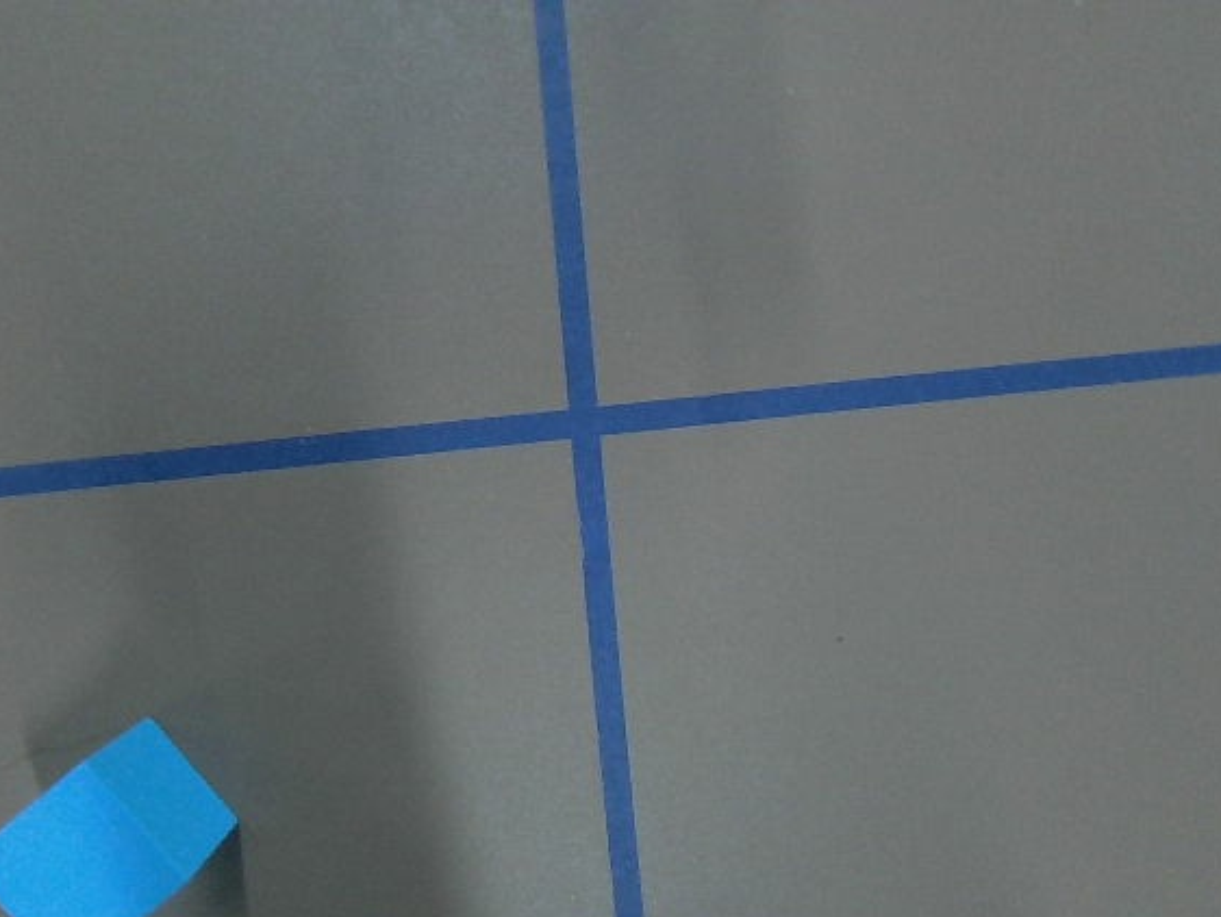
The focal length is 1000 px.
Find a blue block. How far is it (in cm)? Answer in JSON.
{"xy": [101, 848], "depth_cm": 29.6}
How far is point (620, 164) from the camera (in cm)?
33.7
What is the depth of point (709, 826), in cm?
35.4
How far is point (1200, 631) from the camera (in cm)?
35.2
